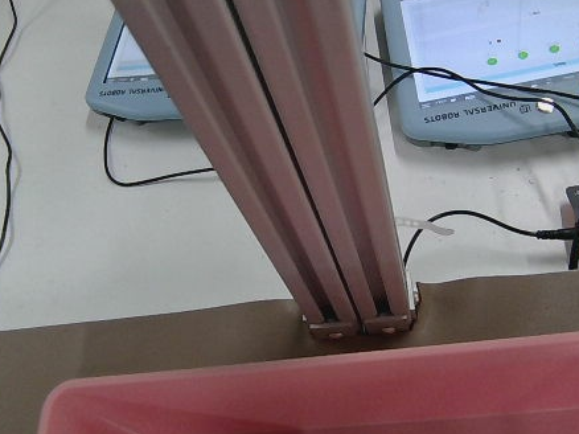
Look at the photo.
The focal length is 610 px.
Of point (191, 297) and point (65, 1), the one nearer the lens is point (191, 297).
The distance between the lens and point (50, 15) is 818 millimetres.
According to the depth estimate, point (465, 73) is 565 millimetres from the camera.
